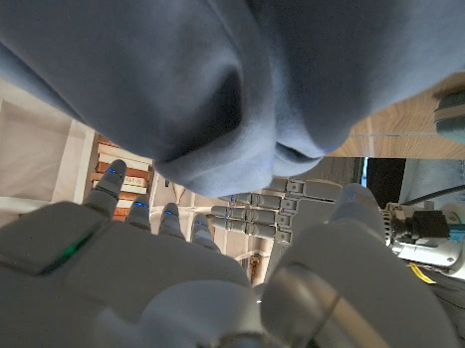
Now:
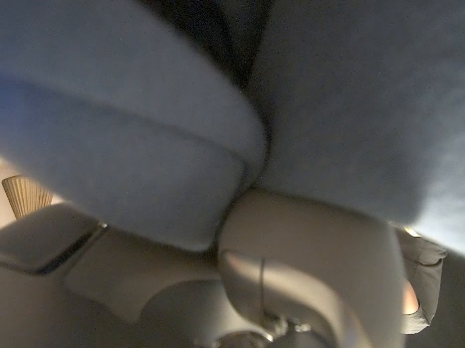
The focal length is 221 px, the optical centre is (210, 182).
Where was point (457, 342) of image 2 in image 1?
out of view
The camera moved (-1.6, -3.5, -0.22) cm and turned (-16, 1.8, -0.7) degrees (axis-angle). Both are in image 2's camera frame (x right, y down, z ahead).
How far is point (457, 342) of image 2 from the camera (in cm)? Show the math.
Same point in image 1: out of view, so can't triangulate
Estimated depth: about 150.8 cm
